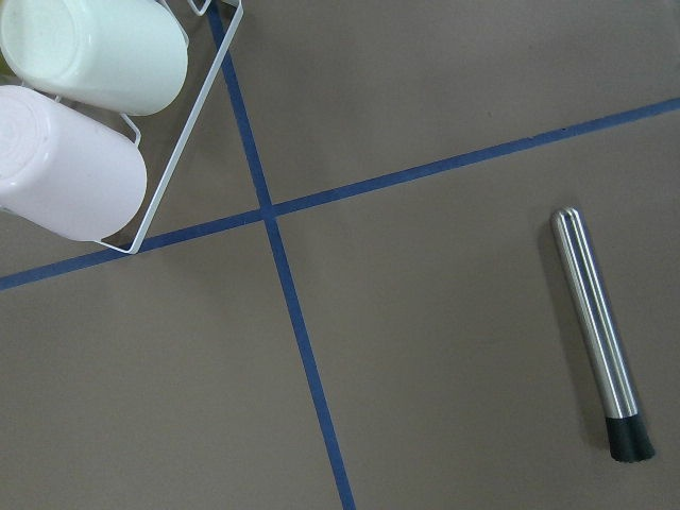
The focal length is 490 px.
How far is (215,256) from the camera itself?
402 millimetres

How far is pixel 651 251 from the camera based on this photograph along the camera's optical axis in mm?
427

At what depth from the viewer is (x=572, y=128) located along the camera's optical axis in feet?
1.412

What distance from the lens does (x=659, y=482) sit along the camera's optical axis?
413mm

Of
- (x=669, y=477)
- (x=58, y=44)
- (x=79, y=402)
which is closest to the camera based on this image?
(x=58, y=44)

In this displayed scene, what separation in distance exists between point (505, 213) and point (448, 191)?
5.2cm

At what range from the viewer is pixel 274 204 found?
40.8 cm

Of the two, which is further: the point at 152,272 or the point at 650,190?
the point at 650,190

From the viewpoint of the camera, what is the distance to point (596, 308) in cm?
40.2

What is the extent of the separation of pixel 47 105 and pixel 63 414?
25.2 centimetres

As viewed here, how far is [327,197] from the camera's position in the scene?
0.412m

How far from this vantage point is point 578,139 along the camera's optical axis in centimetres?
43.0

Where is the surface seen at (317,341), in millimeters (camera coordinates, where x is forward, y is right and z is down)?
(402, -19, 68)

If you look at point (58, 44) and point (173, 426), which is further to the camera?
point (173, 426)

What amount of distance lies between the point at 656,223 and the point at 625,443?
188mm

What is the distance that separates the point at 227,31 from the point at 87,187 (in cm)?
20.7

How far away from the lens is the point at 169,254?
0.399 m

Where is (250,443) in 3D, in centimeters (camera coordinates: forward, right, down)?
(39.2, -7.2, 14.7)

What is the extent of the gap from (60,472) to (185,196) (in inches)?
9.29

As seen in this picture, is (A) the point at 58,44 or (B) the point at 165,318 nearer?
(A) the point at 58,44

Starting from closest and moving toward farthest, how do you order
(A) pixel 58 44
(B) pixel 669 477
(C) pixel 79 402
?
1. (A) pixel 58 44
2. (C) pixel 79 402
3. (B) pixel 669 477

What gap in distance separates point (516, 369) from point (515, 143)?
191 millimetres

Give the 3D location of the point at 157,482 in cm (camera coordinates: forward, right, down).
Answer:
(38.5, -14.3, 17.6)
